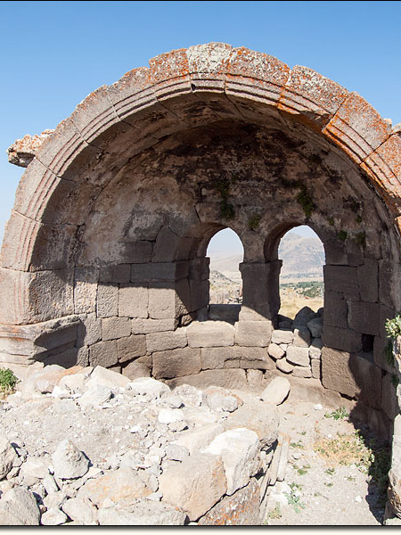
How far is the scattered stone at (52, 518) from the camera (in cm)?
350.2
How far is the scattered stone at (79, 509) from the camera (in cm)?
355.7
